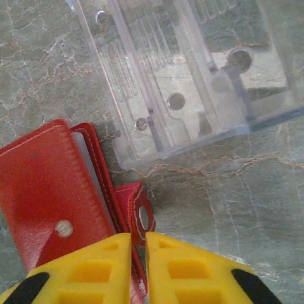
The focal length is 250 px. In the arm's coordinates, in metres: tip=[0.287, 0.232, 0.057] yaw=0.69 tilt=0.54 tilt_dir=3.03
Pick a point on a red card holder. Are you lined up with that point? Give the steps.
Red card holder: pixel (39, 184)
Where the gripper would land: (167, 211)
Gap right in the picture ~ -0.059 m
Gap up in the picture ~ 0.015 m
Picture right, in the arm's axes = (cos(yaw), sin(yaw)) = (cos(0.69), sin(0.69)) = (0.771, 0.637)
Picture up, in the arm's axes = (-sin(yaw), cos(yaw)) = (-0.637, 0.771)
Move = gap right * picture right + gap up * picture up = -0.059 * (0.771, 0.637) + 0.015 * (-0.637, 0.771) = (-0.055, -0.026) m
New position = tip + move = (0.287, 0.232) + (-0.055, -0.026) = (0.232, 0.206) m
Distance to move = sqrt((-0.055)**2 + (-0.026)**2) = 0.061 m
Lined up (within 0.02 m)? 0.061 >= 0.02, so no
